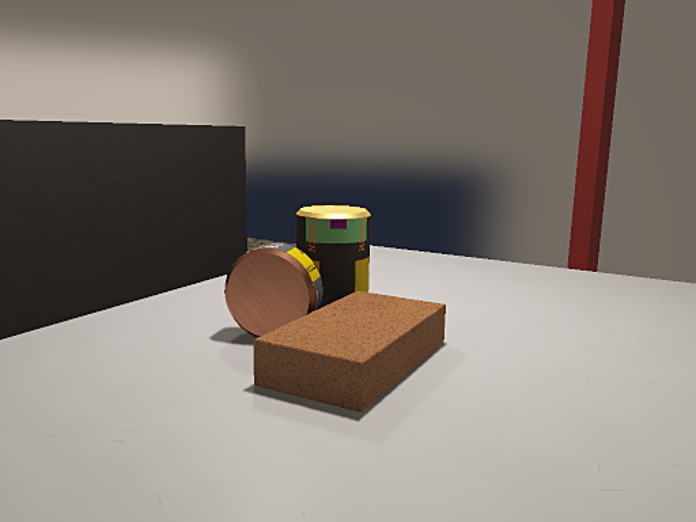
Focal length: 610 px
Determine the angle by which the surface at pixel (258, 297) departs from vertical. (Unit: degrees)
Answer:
0
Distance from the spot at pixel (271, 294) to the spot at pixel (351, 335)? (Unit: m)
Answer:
0.108
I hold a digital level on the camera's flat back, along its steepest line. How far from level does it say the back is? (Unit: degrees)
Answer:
78
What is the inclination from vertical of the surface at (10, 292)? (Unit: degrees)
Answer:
0
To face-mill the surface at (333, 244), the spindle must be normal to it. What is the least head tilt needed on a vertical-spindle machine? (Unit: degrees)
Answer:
90
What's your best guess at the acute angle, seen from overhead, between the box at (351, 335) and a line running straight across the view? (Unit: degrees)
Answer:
62
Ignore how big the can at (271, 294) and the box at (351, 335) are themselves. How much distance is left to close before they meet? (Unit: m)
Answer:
0.008
